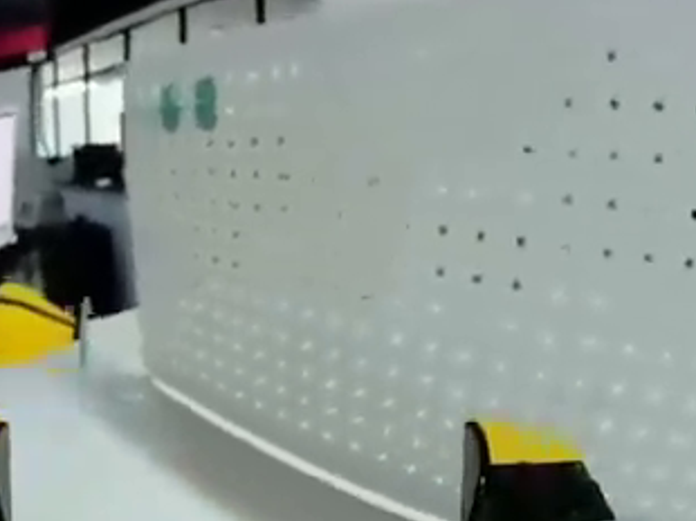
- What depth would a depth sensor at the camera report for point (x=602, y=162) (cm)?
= 22.8
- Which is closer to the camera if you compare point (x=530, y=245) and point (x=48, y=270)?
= point (x=530, y=245)
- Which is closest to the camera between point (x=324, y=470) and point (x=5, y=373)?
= point (x=324, y=470)
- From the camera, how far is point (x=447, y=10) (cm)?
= 25.0
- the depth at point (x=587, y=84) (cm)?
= 22.1
